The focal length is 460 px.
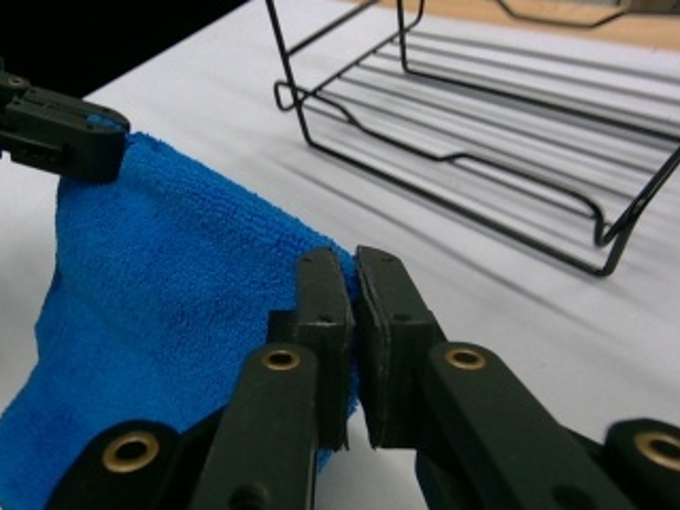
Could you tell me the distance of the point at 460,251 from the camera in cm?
23.6

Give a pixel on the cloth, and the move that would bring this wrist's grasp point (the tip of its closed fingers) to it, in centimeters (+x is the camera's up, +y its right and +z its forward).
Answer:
[173, 309], offset (-1.0, -5.6, 4.0)

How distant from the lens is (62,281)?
0.18 m

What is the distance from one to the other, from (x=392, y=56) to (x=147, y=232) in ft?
0.95

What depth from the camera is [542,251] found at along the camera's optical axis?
0.747 ft

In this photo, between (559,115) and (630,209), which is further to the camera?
(559,115)

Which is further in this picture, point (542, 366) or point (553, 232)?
point (553, 232)

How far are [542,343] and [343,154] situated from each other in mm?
167

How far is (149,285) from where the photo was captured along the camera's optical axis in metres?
0.15

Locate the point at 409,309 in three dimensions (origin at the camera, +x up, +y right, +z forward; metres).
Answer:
(-0.010, 0.012, 0.083)

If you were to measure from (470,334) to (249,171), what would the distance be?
0.18m

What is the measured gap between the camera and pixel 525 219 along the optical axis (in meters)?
0.24

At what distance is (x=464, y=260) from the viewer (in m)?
0.23

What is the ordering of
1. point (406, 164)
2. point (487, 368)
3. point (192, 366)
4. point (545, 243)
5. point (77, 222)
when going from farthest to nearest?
point (406, 164) → point (545, 243) → point (77, 222) → point (192, 366) → point (487, 368)

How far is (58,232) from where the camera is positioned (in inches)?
6.92

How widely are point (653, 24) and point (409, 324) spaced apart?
39.7 cm

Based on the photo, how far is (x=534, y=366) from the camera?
0.19m

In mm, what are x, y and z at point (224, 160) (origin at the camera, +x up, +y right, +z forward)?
(68, -84, 328)
